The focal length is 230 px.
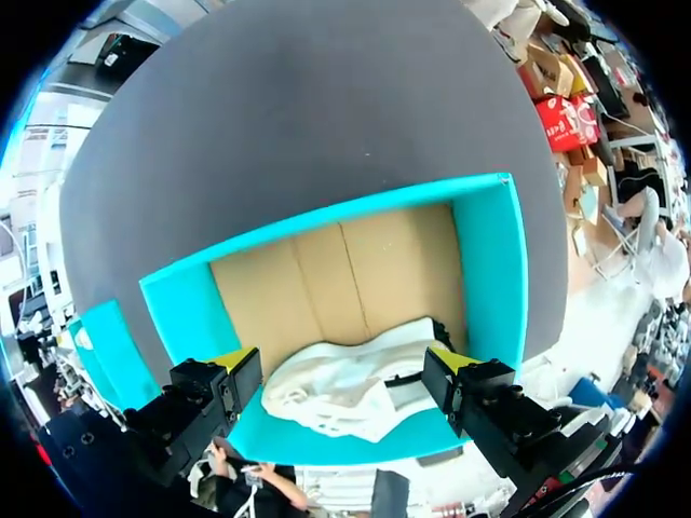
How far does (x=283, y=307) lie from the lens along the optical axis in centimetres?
31.1

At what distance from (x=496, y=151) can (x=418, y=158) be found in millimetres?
126

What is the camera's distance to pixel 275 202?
28.9cm

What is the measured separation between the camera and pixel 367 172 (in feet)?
0.888

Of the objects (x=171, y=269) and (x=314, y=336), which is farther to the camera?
(x=314, y=336)

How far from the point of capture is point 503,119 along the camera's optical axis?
230 mm

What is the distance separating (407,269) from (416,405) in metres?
0.172

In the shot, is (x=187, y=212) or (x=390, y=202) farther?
(x=187, y=212)

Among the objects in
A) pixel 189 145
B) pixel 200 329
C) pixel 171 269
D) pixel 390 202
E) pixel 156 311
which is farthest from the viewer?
pixel 189 145

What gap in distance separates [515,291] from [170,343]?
359 mm

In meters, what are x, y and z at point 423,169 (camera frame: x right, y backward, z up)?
(0.103, -0.263, 0.121)

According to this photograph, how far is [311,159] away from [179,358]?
0.301m

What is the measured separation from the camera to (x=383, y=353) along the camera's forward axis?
0.828 feet

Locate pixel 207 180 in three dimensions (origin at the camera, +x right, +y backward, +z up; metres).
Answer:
(-0.209, -0.291, 0.129)

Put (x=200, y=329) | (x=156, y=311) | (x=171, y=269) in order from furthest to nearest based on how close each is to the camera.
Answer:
(x=200, y=329) → (x=156, y=311) → (x=171, y=269)

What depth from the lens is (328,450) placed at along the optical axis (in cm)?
23.1

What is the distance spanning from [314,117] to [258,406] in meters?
0.453

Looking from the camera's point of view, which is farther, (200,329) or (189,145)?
(189,145)

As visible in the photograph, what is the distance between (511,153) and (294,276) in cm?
36.7

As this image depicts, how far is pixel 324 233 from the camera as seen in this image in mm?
285

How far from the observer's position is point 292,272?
29.9 centimetres

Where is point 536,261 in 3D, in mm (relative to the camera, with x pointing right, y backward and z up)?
(306, -268, 4)

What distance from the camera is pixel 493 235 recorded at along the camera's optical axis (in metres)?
0.175
